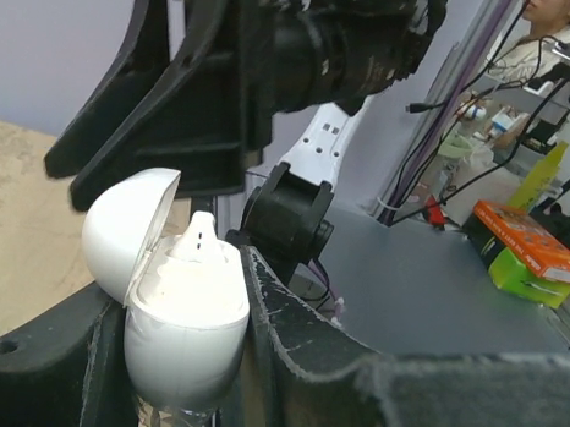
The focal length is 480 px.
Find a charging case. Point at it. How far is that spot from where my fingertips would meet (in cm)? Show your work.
Where the fingertips would meet: at (194, 258), depth ≈ 14.8 cm
Charging case: at (179, 285), depth ≈ 10.3 cm
Forward = object depth - fingertip depth = 10.3 - 14.8 = -4.5 cm
Right of the fingertips ≈ -0.1 cm
Down from the fingertips ≈ -0.2 cm
Total distance = √(forward² + right² + down²) = √((-4.5)² + (-0.1)² + (-0.2)²) = 4.5 cm
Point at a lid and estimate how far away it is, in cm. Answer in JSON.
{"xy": [124, 224], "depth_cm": 9.6}
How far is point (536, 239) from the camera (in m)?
0.752
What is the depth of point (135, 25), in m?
0.254
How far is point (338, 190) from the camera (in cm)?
81.5
